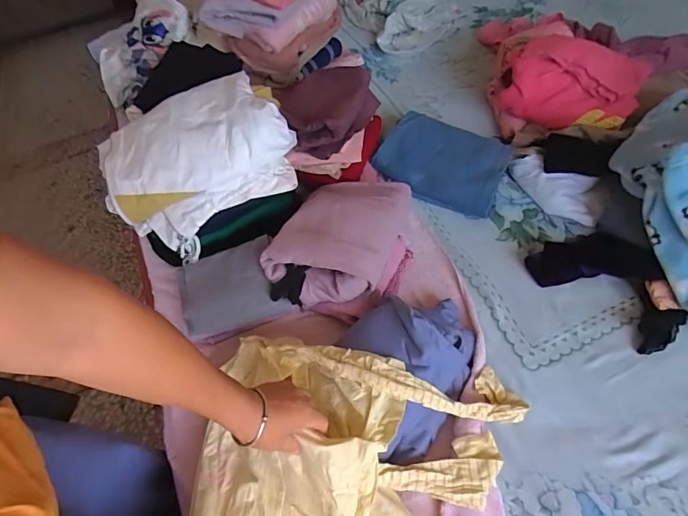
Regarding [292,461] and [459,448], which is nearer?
[292,461]

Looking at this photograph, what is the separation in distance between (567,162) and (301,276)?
2.031 feet

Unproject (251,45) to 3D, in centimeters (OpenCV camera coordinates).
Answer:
(-24.6, -56.7, 109.9)

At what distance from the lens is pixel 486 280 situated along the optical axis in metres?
0.79

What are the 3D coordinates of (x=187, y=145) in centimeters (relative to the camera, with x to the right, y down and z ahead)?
(-28.1, -20.3, 74.5)

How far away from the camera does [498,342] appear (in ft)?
2.35

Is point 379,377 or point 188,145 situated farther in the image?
point 188,145

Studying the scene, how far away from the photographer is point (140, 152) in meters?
0.76

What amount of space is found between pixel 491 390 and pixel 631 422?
0.20 m

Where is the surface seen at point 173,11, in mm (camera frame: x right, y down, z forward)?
(-500, -721, 1196)

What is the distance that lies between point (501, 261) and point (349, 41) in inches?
36.67

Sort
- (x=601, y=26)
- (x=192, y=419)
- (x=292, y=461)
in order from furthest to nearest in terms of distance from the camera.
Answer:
(x=601, y=26) → (x=192, y=419) → (x=292, y=461)

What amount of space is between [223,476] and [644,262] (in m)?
0.78

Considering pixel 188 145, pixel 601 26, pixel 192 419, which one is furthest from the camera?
pixel 601 26

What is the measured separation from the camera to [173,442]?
2.153 feet

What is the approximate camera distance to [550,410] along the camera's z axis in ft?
2.16

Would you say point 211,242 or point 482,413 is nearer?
point 482,413

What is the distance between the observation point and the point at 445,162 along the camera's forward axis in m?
0.89

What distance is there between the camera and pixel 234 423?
17.17 inches

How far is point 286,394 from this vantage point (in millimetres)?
503

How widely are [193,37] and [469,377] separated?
1281 millimetres

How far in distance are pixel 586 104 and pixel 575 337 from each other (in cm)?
50.2

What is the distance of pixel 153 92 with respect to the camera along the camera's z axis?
108.1 centimetres
